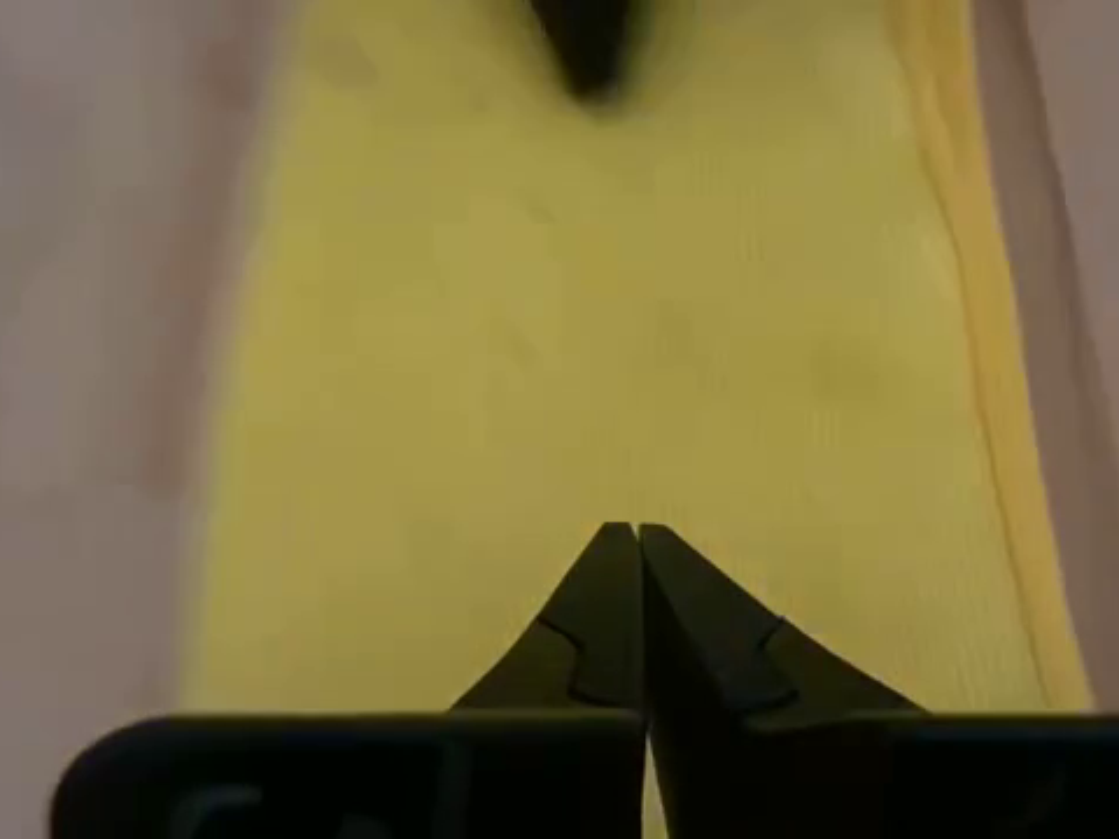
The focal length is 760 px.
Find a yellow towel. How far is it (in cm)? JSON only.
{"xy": [644, 311], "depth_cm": 15.5}
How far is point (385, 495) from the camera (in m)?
0.150
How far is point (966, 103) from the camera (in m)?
0.161
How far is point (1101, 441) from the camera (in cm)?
13.9
